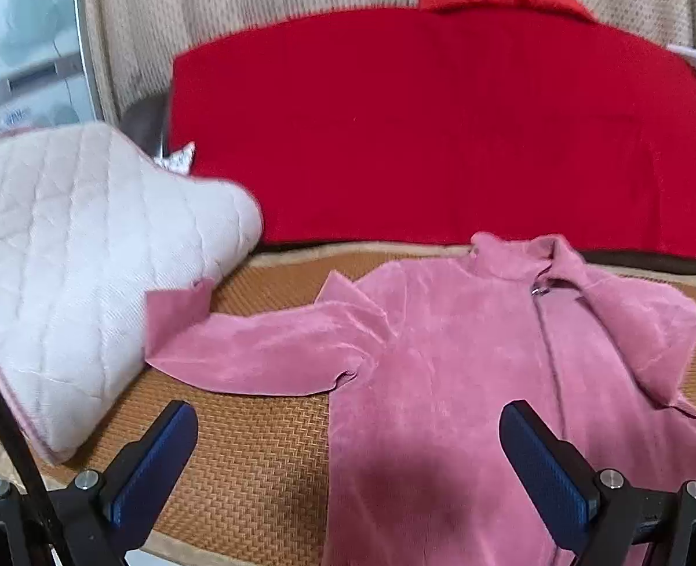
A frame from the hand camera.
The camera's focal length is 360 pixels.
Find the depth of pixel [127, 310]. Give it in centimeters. 37.4 centimeters
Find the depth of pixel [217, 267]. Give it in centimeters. 52.0 centimeters
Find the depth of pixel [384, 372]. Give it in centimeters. 35.5 centimeters
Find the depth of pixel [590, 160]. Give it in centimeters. 56.7 centimeters
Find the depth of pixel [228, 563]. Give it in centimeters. 25.3 centimeters
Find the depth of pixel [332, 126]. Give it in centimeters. 70.5 centimeters
